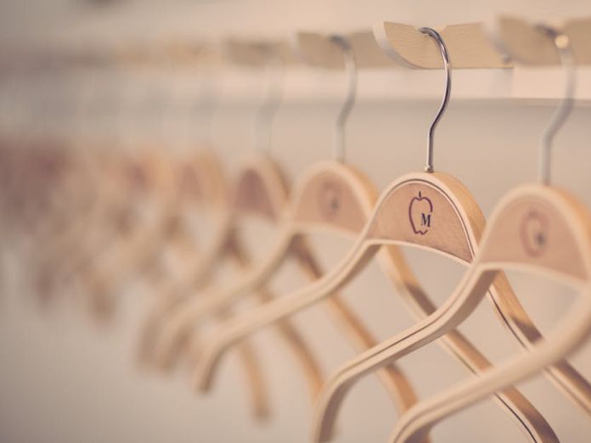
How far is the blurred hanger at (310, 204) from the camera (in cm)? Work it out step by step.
Opposite edges: (337, 35), (257, 417)
Actual size: about 39.6 cm
Apparent size = sqrt((337 - 257)^2 + (417 - 35)^2) = 390 px
Focal length: about 670 px
Distance = focal length * actual size / apparent size = 670 * 39.6 / 390 = 68.0 cm
